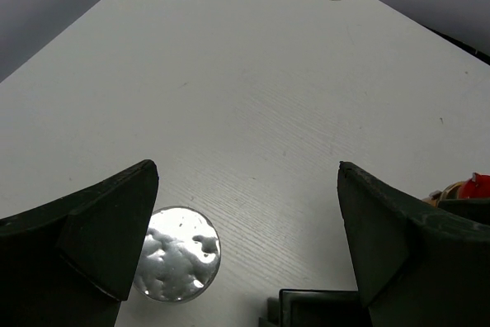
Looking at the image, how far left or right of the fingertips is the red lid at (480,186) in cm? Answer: right by 19.7 centimetres
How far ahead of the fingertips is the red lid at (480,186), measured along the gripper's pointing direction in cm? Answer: 5.9 centimetres
